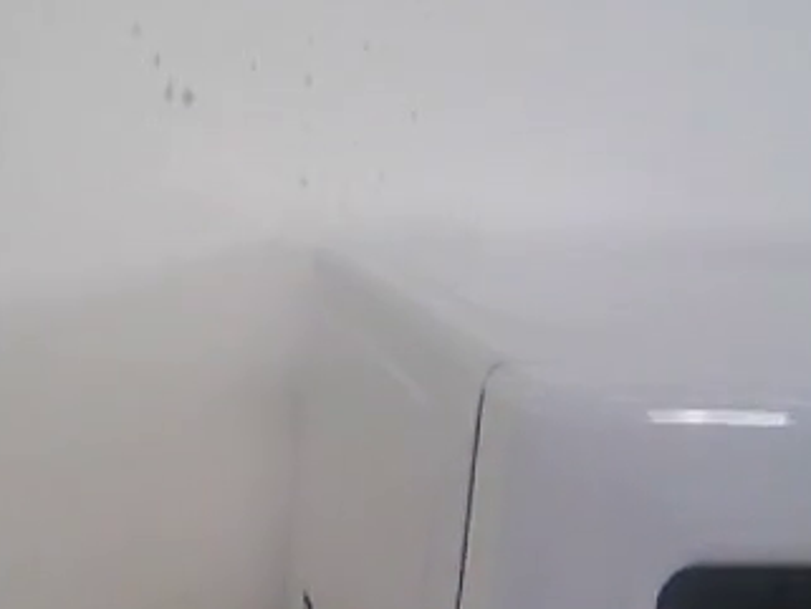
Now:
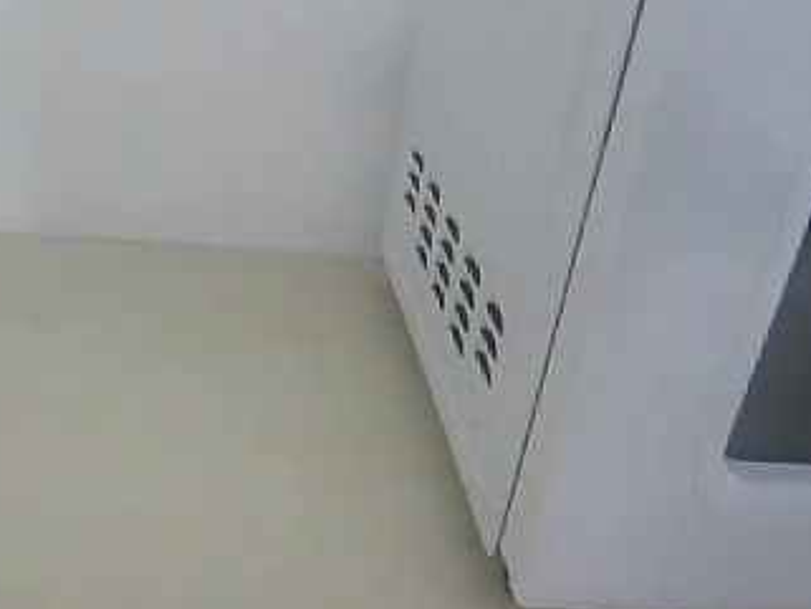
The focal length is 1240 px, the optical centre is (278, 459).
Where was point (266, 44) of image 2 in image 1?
[163, 506]
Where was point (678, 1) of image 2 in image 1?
[500, 527]
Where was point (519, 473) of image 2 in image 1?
out of view
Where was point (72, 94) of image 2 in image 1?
out of view
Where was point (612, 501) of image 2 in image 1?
out of view
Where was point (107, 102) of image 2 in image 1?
[17, 568]
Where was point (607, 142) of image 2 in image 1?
out of view
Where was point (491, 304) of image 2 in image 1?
out of view
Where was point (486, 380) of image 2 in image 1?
out of view
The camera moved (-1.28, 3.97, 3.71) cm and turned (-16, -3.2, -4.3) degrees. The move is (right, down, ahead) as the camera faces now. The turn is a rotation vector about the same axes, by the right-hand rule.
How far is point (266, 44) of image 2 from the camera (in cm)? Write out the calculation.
Match in image 1: (163, 506)
Lens distortion: small
With the camera's turn undone = (163, 506) rotated by (16, 3.2, 4.3) degrees = (241, 148)
Parallax in y = 148 - 44 = 104 px
Pixels from centre = 148 - 459 = -311 px
Depth = (focal length * move down - pixels from centre * move ahead) / parallax = (1240 * 3.97 - (-311) * 3.71) / 104 = (4922.8 - (-1153.81)) / 104 = 6076.61 / 104 = 58.4 cm
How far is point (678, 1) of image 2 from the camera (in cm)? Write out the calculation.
Match in image 1: (500, 527)
Lens distortion: small
With the camera's turn undone = (500, 527) rotated by (16, 3.2, 4.3) degrees = (586, 195)
Parallax in y = 195 - 1 = 194 px
Pixels from centre = 195 - 459 = -264 px
Depth = (focal length * move down - pixels from centre * move ahead) / parallax = (1240 * 3.97 - (-264) * 3.71) / 194 = (4922.8 - (-979.44)) / 194 = 5902.24 / 194 = 30.4 cm
